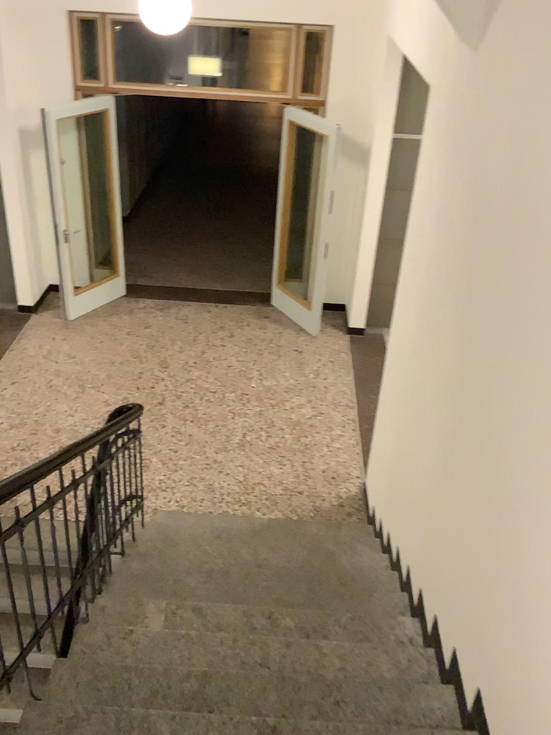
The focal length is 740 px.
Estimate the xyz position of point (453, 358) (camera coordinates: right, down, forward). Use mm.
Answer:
(763, -38, 3218)

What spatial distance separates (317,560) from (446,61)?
108 inches

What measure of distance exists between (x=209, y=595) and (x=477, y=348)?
183cm

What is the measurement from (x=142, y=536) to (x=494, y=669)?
2625mm

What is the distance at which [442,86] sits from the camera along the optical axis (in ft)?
12.2

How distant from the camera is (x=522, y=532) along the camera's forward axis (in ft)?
7.35

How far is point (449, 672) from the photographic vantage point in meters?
2.94

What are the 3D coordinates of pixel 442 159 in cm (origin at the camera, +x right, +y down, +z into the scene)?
(82, -102, 370)

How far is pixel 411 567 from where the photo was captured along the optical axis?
12.2 ft

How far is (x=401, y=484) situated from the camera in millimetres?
4168

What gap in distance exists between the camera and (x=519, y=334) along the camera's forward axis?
2407 mm

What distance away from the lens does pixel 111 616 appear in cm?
337

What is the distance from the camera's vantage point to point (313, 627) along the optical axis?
3366 mm

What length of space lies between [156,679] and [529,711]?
137 cm

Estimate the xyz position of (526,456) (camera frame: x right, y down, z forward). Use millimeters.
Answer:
(756, 268, 2261)

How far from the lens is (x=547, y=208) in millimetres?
2216
